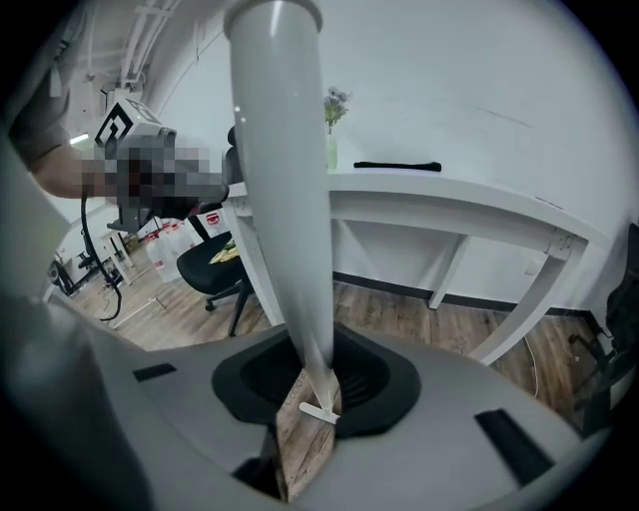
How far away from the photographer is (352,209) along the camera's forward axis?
21.4 cm

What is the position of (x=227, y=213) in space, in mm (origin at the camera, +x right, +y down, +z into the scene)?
(-242, -102, 345)

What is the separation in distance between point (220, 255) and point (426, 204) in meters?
0.759

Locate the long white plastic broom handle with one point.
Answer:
(285, 200)

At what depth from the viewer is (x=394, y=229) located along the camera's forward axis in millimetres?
746

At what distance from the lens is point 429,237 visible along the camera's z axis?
0.683 meters

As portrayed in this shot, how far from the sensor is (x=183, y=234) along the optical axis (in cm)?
125.4

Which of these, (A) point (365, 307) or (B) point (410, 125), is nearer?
(B) point (410, 125)

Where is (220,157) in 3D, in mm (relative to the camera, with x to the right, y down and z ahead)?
(-813, -770, 959)

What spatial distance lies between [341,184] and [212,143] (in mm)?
1441

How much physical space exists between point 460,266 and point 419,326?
1.361 feet

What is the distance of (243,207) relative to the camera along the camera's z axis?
31.8cm

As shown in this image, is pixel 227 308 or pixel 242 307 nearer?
pixel 242 307

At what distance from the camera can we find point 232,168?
826 millimetres

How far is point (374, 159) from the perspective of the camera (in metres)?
0.607

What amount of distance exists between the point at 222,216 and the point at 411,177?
158.2 centimetres

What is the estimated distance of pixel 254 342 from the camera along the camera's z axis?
0.069m

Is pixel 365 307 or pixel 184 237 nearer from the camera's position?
pixel 365 307
